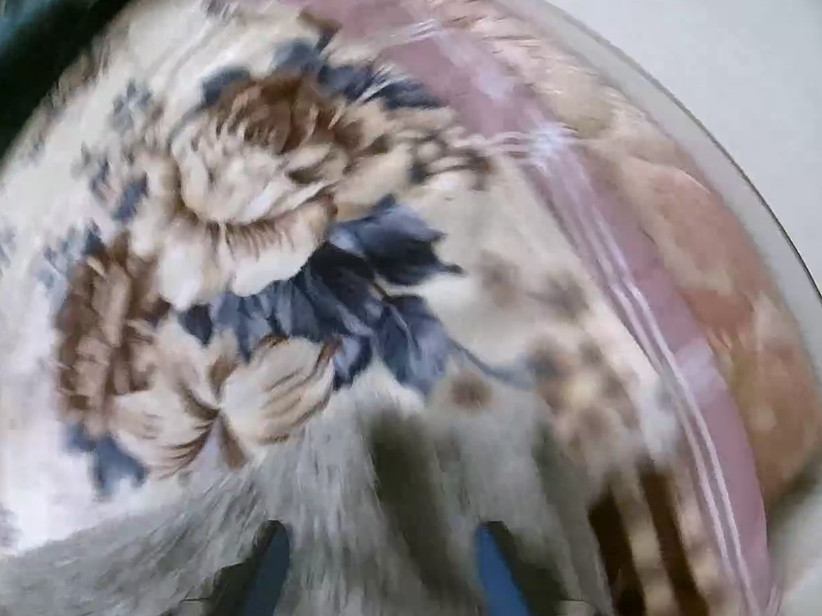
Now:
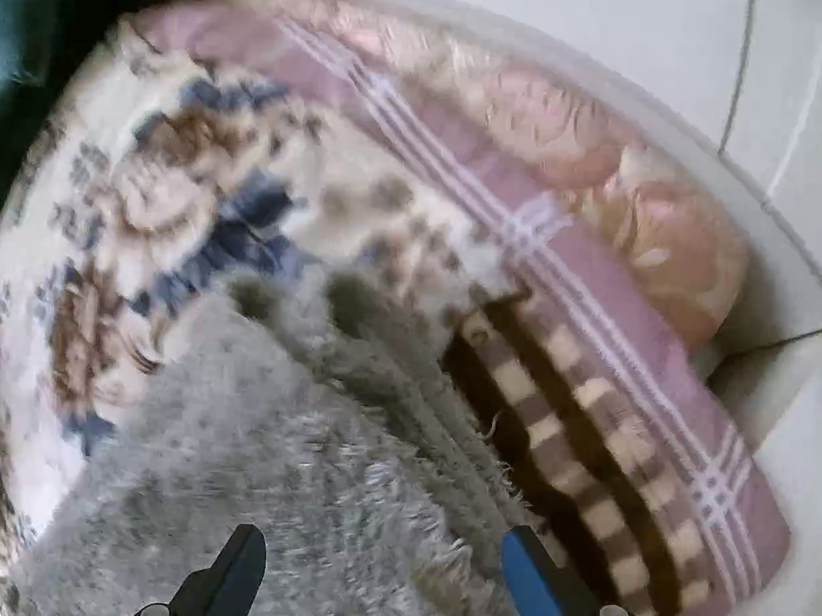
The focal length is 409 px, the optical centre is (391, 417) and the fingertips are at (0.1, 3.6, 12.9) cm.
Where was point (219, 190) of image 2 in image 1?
[333, 208]
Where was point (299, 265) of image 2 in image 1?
[443, 354]
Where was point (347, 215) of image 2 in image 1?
[510, 305]
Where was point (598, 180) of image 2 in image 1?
[734, 324]
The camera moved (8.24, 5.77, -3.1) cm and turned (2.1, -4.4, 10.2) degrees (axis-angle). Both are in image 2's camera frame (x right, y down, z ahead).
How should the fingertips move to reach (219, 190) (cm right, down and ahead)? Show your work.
Match in image 1: (333, 208)
Lens distortion: too large to triangulate
Depth by eye ≈ 23.1 cm
Right of the camera ≈ -11.8 cm
Down from the camera ≈ -15.6 cm
Offset = (right, down, depth) - fingertips = (-11.8, -15.6, 23.1) - (0.1, 3.6, 12.9) = (-11.9, -19.2, 10.2) cm
Between the fingers? no
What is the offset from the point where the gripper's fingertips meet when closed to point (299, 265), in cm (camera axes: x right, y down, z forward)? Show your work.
Match in image 1: (443, 354)
Lens distortion: small
With the camera's turn undone = (443, 354) rotated by (-2.1, 4.4, -10.2) degrees = (464, 358)
Shift in x = 464 - 299 = 165 px
Pixels from centre = 464 - 391 = 73 px
Depth = (focal length * move right - pixels from centre * move ahead) / shift = (409 * 8.24 - 73 * (-3.1)) / 165 = (3370.16 - (-226.3)) / 165 = 3596.46 / 165 = 21.8 cm
Right of the camera ≈ -5.2 cm
Down from the camera ≈ -8.7 cm
Offset = (right, down, depth) - fingertips = (-5.2, -8.7, 21.8) - (0.1, 3.6, 12.9) = (-5.3, -12.3, 8.9) cm
Between the fingers? no
